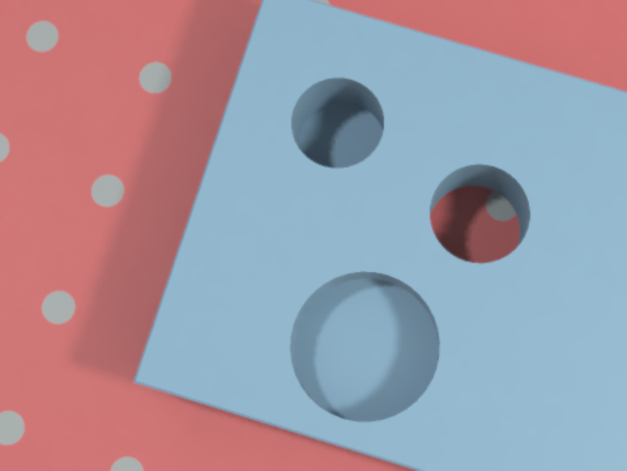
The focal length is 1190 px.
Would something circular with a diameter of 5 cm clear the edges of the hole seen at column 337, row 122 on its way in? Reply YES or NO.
NO
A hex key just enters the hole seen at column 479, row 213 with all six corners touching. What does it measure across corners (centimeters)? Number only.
2
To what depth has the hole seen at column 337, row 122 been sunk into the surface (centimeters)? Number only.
2
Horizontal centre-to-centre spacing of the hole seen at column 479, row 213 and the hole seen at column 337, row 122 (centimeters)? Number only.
4
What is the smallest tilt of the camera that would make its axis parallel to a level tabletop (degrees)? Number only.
80
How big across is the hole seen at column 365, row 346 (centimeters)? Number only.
3
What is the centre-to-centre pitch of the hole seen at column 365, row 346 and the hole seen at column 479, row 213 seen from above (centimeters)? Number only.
4
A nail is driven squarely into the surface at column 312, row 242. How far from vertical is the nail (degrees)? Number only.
0
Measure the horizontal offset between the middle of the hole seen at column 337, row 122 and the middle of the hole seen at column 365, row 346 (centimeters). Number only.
5
